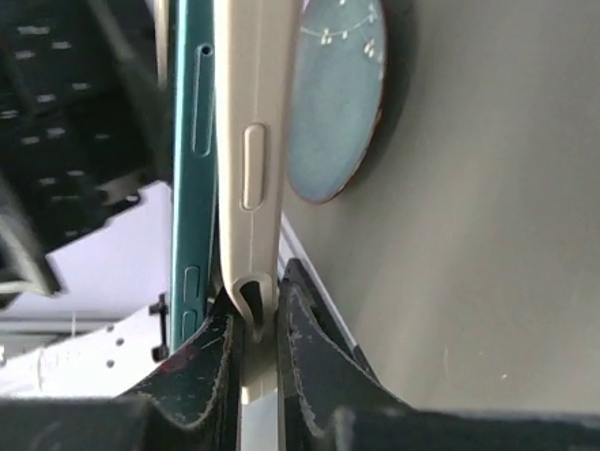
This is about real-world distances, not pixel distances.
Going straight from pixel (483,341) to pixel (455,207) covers nine centimetres.
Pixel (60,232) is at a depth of twenty-one centimetres.
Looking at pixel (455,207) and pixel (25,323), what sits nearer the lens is pixel (455,207).
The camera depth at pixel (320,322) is fifty centimetres.
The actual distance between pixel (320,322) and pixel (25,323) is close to fifty-two centimetres.
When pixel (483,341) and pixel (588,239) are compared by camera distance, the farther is pixel (483,341).
